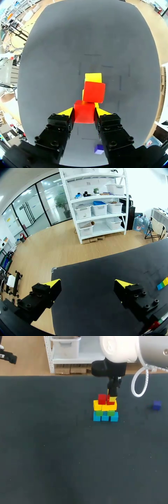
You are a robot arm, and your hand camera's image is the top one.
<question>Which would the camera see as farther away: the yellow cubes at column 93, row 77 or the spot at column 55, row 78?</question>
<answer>the spot at column 55, row 78</answer>
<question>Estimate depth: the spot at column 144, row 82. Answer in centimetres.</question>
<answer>19.8cm</answer>
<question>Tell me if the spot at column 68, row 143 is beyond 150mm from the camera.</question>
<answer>yes</answer>
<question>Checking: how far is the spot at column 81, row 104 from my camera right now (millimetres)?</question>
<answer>98mm</answer>
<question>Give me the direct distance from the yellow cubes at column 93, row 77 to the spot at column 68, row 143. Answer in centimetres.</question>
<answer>29.6cm</answer>
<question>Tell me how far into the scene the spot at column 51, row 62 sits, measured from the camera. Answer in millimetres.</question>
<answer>241mm</answer>
